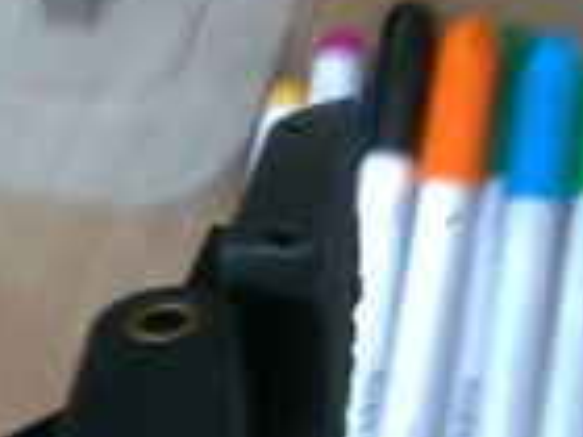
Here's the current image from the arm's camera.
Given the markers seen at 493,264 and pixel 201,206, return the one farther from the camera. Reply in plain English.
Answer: It's pixel 201,206.
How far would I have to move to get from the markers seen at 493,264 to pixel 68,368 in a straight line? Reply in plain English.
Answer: I get 0.143 metres.
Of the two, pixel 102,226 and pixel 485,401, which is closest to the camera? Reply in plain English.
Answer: Should be pixel 485,401.
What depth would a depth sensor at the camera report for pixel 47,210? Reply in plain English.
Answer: It's 0.317 metres away.
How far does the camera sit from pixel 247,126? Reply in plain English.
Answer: Pixel 247,126 sits about 0.287 metres away.
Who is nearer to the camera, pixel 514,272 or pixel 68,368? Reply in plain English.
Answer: Pixel 514,272 is nearer.
